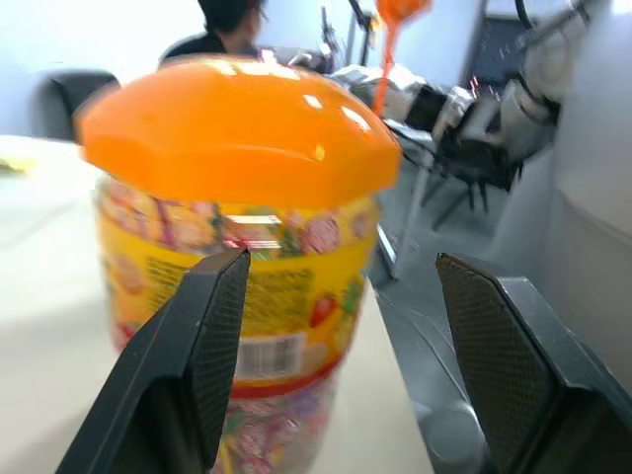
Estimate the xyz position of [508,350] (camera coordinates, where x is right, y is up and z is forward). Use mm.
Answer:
(34, -20, 69)

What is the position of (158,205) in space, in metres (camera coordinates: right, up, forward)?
(-0.051, 0.011, 0.126)

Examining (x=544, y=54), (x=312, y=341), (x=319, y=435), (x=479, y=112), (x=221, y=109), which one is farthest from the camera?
(x=479, y=112)

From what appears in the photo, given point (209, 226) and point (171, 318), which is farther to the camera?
point (209, 226)

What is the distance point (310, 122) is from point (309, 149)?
0.011 m

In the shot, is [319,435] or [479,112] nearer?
[319,435]

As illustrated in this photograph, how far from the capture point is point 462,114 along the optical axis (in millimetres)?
414

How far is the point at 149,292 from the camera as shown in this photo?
0.139 meters

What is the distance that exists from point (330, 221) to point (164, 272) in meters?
0.060

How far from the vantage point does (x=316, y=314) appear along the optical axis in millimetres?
152

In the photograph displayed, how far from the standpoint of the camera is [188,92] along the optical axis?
12.6 centimetres

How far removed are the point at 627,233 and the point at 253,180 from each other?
8.25 inches

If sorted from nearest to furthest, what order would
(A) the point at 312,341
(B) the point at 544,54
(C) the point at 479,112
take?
(A) the point at 312,341, (B) the point at 544,54, (C) the point at 479,112

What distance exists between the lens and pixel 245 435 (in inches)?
7.01

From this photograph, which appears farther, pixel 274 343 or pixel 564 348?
pixel 274 343

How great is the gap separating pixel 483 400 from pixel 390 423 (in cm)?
19.8

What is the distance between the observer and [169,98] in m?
0.124

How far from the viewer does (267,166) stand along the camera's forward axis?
11.8 cm

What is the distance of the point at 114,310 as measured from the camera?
0.525 feet

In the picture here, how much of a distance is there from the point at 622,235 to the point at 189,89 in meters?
0.233

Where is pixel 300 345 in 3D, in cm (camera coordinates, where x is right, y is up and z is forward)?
(-0.6, -4.2, 15.5)

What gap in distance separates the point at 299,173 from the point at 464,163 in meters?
0.359

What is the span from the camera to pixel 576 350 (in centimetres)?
6.2
